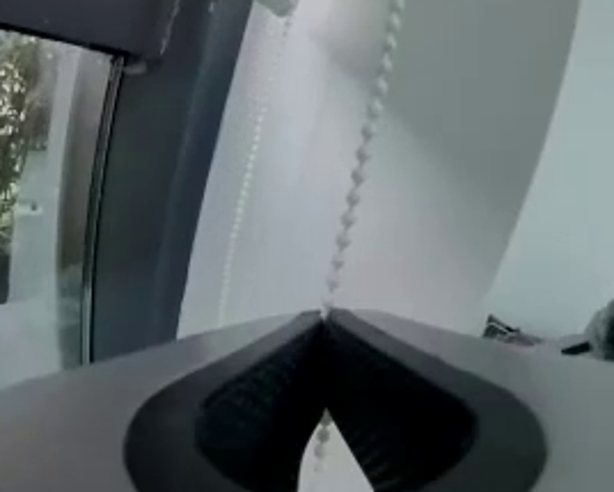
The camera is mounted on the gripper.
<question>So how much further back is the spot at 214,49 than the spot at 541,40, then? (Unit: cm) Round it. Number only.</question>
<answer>10</answer>
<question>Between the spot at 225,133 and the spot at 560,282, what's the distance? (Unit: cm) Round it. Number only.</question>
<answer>150</answer>
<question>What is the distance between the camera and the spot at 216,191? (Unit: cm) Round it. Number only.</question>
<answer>29</answer>
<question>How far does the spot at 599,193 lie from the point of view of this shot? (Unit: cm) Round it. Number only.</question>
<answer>114</answer>
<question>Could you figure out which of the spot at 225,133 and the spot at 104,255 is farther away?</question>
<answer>spot at 104,255</answer>
